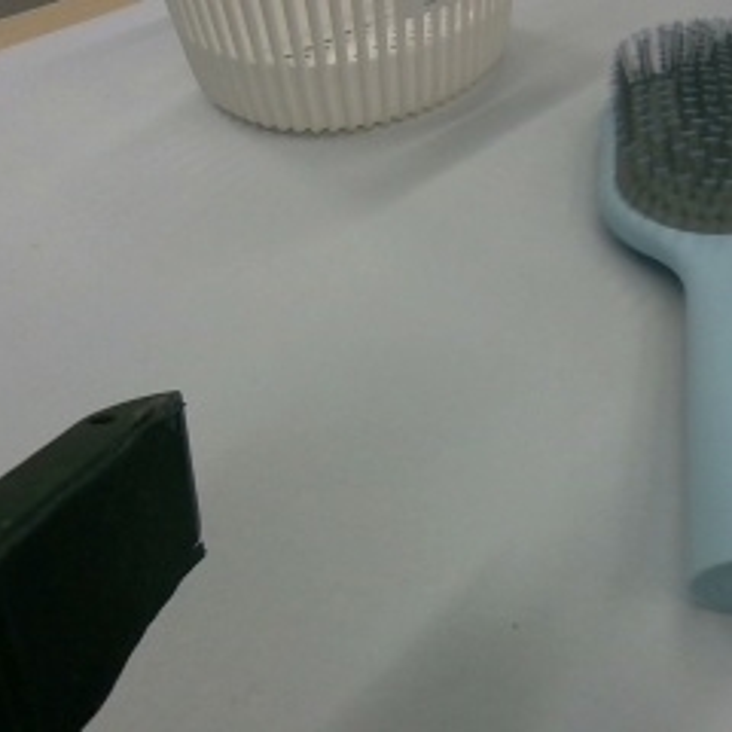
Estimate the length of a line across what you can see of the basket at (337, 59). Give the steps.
True size: about 12.4 cm
Edge pixels: (193, 67), (489, 67)
Apparent size = 489 - 193 = 296 px
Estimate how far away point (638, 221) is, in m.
0.215
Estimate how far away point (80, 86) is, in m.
0.304
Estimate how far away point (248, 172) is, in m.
0.262
